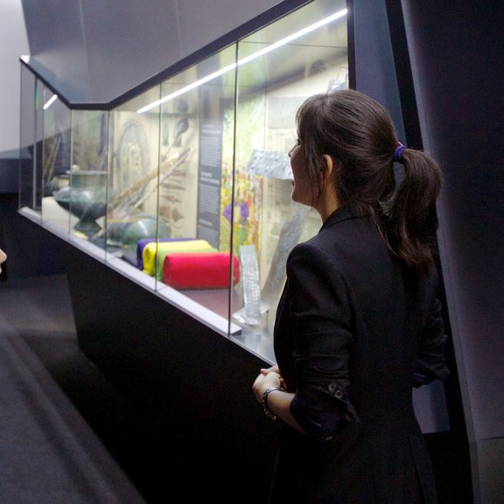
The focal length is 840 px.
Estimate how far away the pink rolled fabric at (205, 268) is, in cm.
338.5
